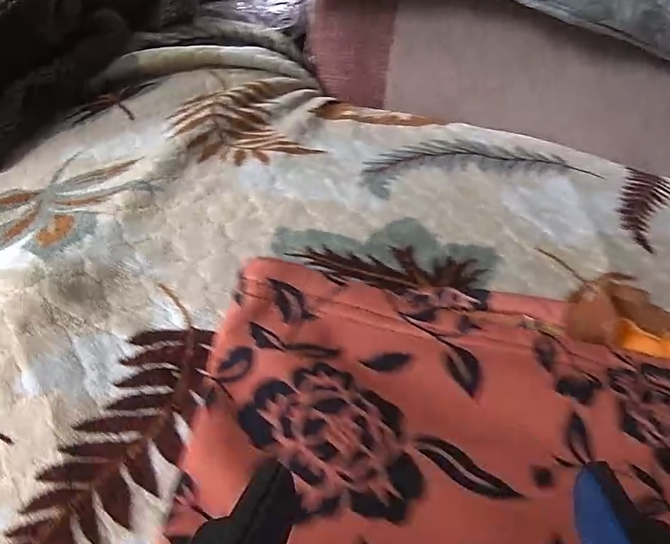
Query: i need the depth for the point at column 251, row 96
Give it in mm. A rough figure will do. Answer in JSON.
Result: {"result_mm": 488}
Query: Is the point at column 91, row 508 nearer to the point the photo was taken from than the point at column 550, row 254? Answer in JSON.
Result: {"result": true}
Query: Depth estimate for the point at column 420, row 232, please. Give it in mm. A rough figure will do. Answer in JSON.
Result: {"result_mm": 364}
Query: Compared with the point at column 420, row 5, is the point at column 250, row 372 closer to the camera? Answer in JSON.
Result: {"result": true}
